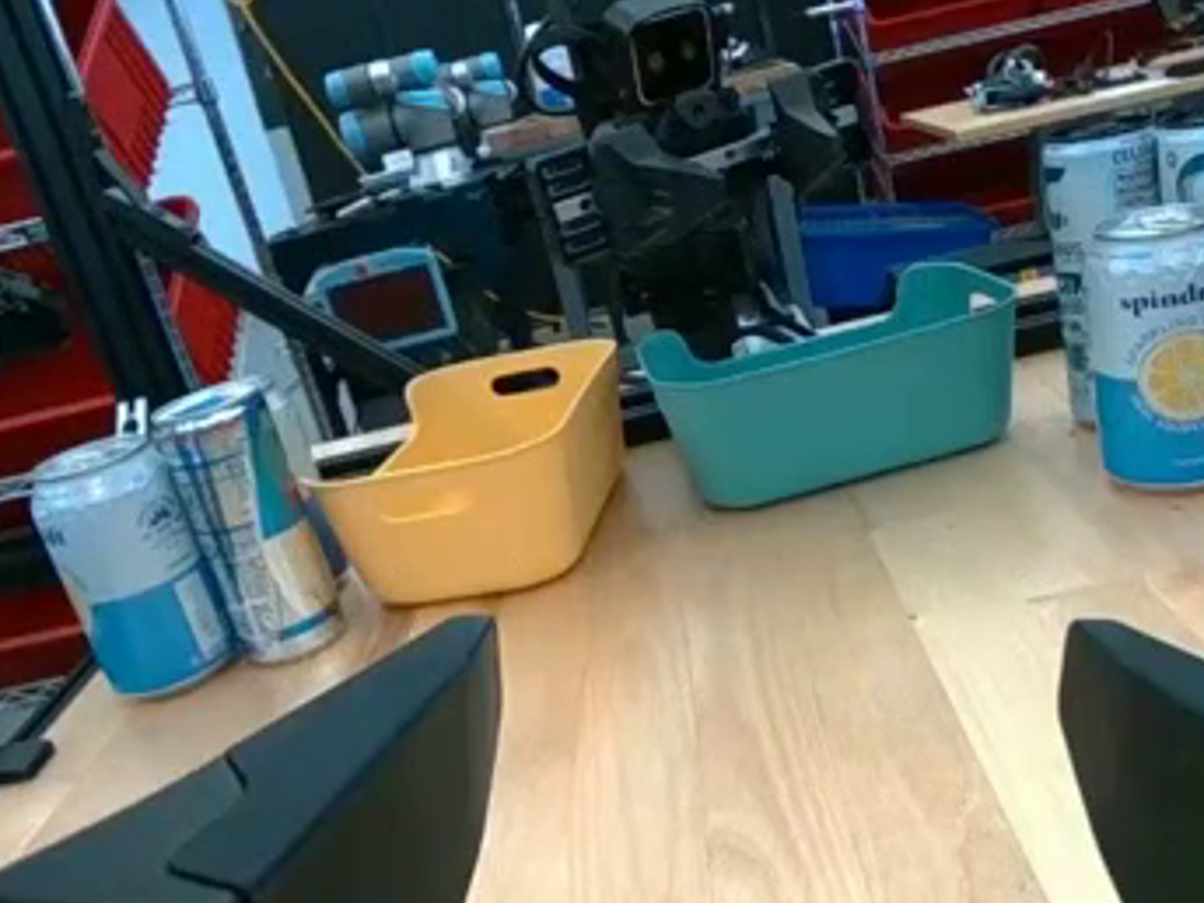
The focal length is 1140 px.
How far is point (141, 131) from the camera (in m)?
1.65
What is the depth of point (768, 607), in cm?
51.3
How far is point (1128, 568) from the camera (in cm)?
47.1
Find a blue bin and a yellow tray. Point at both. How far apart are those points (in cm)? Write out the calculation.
Blue bin: pixel (803, 418), depth: about 59.8 cm
Yellow tray: pixel (470, 523), depth: about 56.4 cm
Gap across the image: about 17.7 cm
Depth gap = 59.8 - 56.4 = 3.4 cm
Total distance = sqrt(gap across the image^2 + depth gap^2) = sqrt(17.7^2 + 3.4^2) = 18.0 cm
